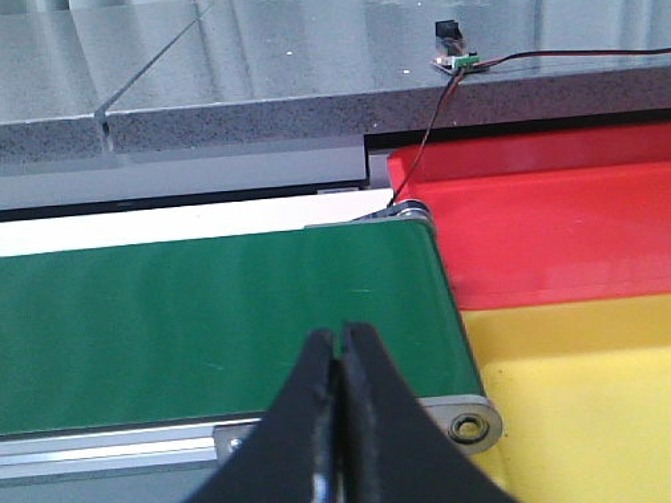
Please report the distance between the lens and the green conveyor belt at pixel (x=146, y=333).
Answer:
32 cm
what in-plane offset gets the end effector aligned with the yellow tray at pixel (x=630, y=400) in the wrist cam view
Answer:
Right 15 cm, down 15 cm
For the green conveyor belt at pixel (x=146, y=333), what's the left/right correction for the gripper?
Answer:
Left 10 cm
How much further along its pointing direction must the tool tip go to reach the level of the yellow tray at pixel (x=630, y=400)?
Answer:
19 cm
